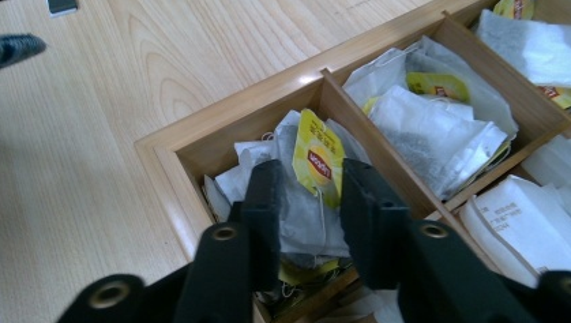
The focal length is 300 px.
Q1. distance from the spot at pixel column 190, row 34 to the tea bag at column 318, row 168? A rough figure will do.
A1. 20 cm.

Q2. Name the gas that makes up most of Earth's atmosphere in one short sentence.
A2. Nitrogen makes up most of Earth's atmosphere.

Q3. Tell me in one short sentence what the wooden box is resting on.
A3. The wooden box is resting on a light wood-grain surface.

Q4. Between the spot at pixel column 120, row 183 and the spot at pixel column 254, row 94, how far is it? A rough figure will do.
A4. 12 cm.

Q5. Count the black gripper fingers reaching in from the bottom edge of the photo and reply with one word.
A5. Two

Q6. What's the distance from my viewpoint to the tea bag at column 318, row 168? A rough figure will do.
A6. 9 cm.

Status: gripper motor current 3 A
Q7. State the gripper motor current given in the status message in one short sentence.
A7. The gripper motor current is 3 A.

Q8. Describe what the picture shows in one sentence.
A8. A black gripper reaches into a divided wooden box holding tea bags with yellow tags and other white packets, on a light wood-grain surface.

